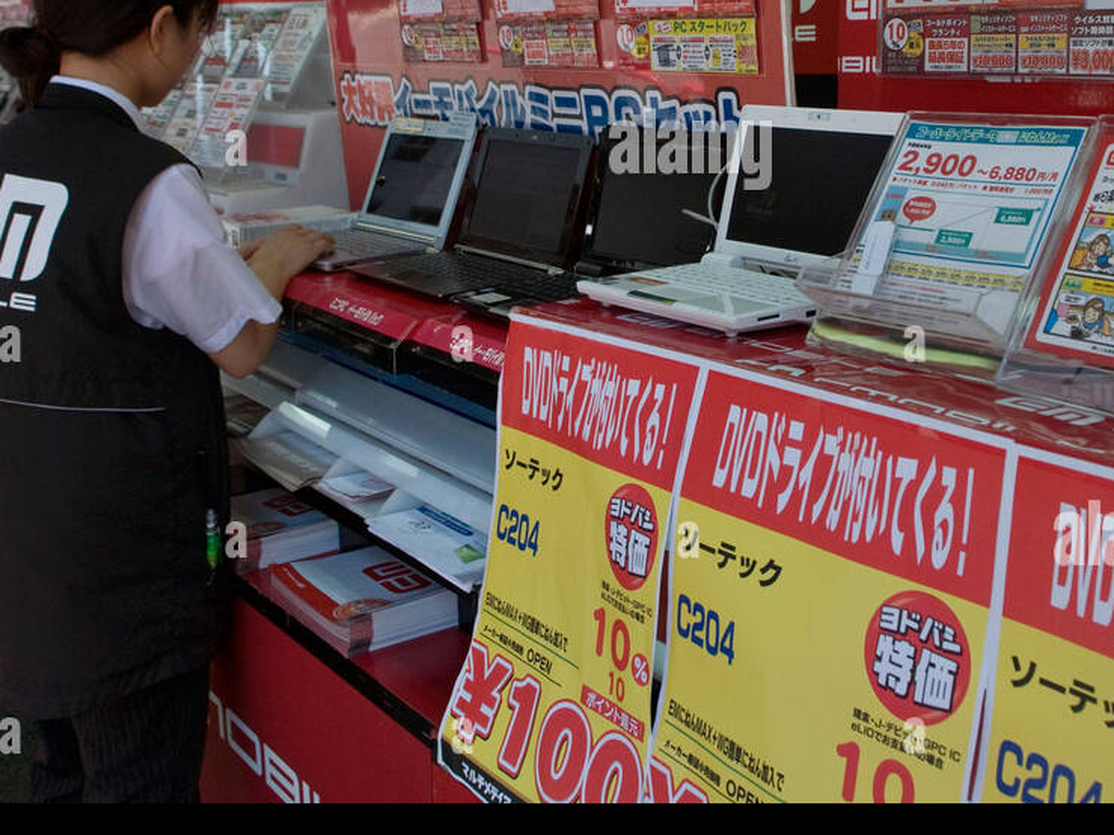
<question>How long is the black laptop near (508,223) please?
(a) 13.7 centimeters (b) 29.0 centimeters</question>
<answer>b</answer>
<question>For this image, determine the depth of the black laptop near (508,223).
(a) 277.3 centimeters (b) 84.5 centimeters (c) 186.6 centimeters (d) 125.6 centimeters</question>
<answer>c</answer>
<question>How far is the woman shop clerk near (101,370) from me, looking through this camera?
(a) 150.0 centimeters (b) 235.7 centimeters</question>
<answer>a</answer>
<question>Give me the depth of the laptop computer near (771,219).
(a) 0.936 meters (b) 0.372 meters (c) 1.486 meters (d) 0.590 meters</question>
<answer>c</answer>
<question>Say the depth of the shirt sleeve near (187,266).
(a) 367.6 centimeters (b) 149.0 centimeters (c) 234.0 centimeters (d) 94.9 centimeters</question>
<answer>b</answer>
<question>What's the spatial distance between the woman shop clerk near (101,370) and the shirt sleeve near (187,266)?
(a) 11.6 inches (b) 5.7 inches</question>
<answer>b</answer>
